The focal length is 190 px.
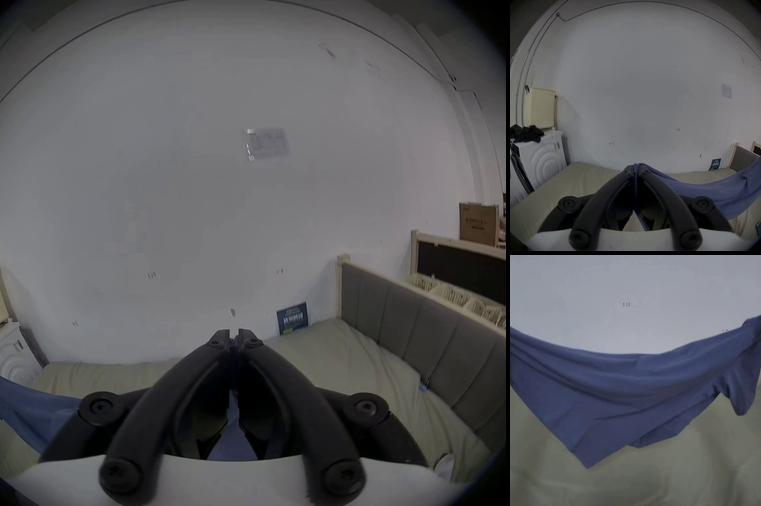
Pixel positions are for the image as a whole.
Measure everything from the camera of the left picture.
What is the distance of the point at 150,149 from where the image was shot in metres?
0.700

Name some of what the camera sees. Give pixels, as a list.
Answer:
- shirt (20, 401)
- grey padded headboard (430, 328)

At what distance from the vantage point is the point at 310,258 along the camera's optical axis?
958 mm

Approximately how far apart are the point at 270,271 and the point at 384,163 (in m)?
1.085

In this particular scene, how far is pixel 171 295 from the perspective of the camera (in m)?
0.830

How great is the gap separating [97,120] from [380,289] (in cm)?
158.0

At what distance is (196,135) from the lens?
2.421 feet

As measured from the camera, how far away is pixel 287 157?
0.849 m

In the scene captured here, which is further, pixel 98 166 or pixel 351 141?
pixel 351 141

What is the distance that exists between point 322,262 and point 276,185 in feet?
1.563

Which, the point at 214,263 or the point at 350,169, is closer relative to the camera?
the point at 214,263

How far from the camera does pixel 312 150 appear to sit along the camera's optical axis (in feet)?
2.853

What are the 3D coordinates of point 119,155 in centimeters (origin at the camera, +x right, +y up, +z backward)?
(-63.5, 47.7, -66.5)

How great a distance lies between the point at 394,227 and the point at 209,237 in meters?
1.235

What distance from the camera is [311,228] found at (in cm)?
93.3

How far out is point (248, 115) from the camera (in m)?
0.772

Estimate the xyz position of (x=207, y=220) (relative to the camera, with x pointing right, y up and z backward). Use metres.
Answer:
(-0.201, 0.147, -0.817)

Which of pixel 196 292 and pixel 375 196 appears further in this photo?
pixel 375 196
